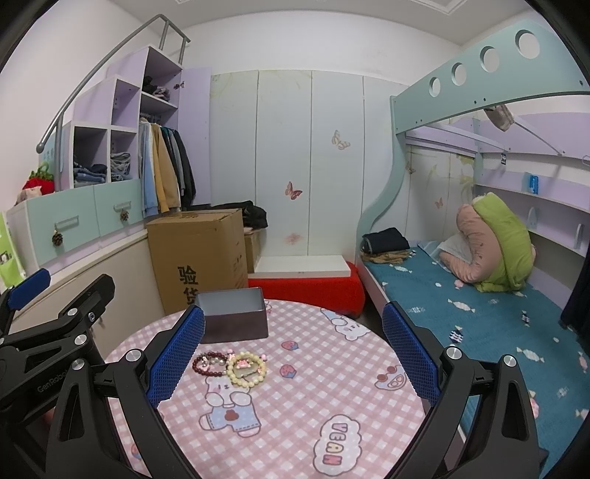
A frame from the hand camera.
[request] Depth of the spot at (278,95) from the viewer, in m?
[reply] roughly 1.440 m
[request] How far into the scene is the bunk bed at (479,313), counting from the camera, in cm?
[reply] roughly 81.4 cm
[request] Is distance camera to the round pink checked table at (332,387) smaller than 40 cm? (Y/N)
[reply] Y
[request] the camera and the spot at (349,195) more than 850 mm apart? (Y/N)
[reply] Y
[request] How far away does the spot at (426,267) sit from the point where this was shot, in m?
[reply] roughly 1.369 m
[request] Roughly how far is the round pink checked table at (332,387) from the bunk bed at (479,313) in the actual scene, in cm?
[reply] roughly 102.6 cm
